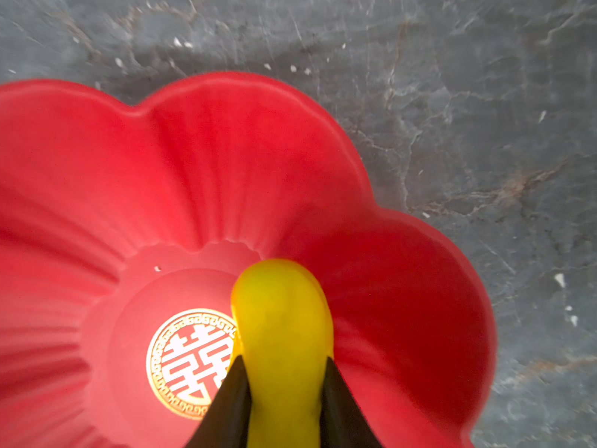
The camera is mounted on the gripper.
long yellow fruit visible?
yes

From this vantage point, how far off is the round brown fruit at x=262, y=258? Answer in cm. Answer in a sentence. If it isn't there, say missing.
missing

